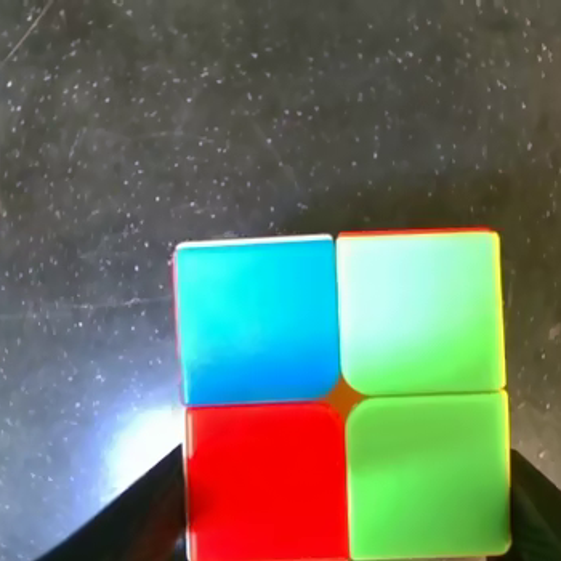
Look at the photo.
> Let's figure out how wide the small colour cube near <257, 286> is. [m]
0.024 m
